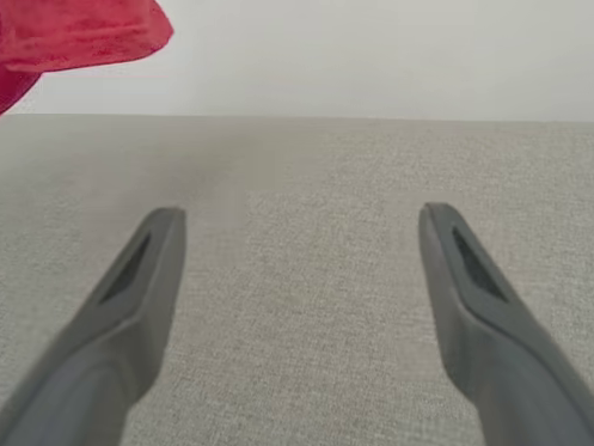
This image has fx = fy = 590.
Could you estimate how far the point at (433, 83) is from the camera? I need it in centimetres. Number only. Answer: 62.8
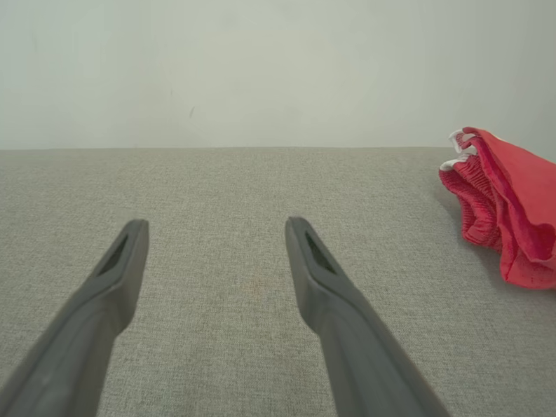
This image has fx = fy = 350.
Could you estimate how far the point at (374, 33) is from the camera? I need it in centimetres. Number only. Answer: 55.6
